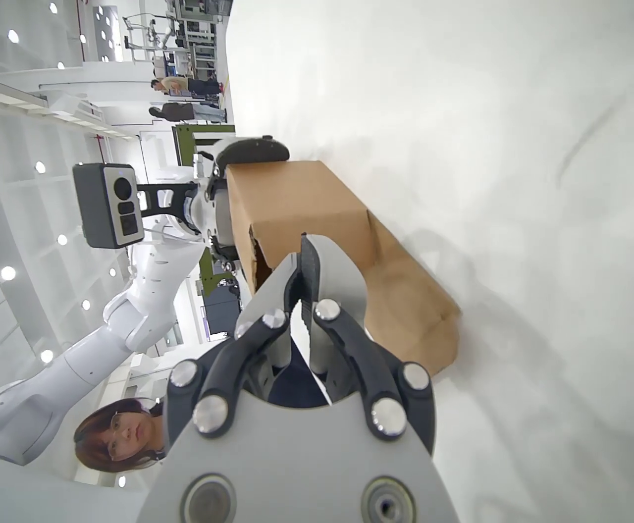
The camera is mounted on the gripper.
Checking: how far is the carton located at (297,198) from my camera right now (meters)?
Approx. 0.155m

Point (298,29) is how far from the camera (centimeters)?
Approx. 19.4cm

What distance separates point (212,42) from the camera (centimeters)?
Approx. 422.4cm

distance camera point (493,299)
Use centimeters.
Approx. 8.6cm

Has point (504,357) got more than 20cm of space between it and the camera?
Nope

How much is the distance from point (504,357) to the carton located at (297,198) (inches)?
Approx. 5.2in

